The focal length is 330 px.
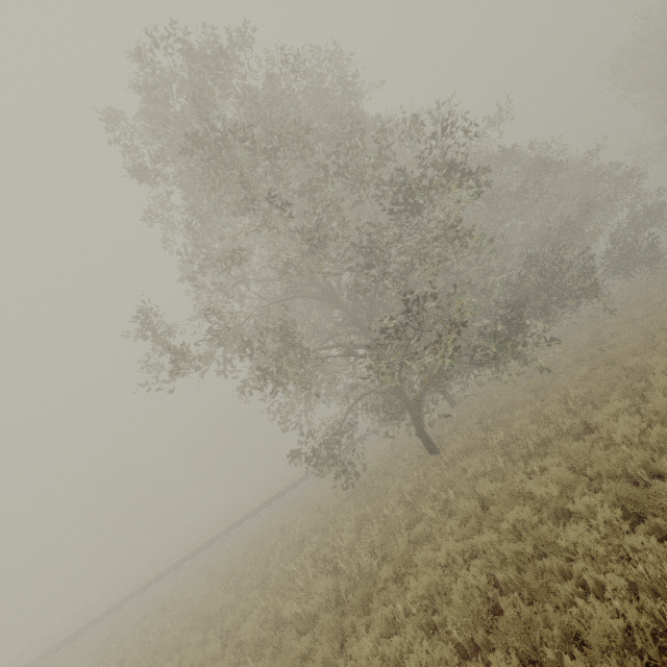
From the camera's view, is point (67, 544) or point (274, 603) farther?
point (67, 544)

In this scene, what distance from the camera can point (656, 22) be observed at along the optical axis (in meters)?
27.7

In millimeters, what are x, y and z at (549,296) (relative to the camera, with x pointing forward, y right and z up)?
(15031, 9747, 1668)

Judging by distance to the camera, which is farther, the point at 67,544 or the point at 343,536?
the point at 67,544

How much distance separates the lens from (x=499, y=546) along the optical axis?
18.7 feet

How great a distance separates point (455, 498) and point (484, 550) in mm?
1677

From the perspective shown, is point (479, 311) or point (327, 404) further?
point (327, 404)

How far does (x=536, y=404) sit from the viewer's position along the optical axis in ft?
40.9

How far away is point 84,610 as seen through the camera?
102 ft

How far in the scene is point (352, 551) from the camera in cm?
999

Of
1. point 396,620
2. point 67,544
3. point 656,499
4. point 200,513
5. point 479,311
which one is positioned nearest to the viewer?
point 656,499

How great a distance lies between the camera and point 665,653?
11.8 ft

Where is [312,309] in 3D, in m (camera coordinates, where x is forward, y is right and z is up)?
(17.14, -1.10, 1.26)

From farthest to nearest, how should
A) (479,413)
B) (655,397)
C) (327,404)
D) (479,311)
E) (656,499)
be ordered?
(327,404) → (479,311) → (479,413) → (655,397) → (656,499)

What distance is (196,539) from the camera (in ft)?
105

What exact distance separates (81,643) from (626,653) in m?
26.0

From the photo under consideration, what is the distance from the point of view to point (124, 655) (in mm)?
11391
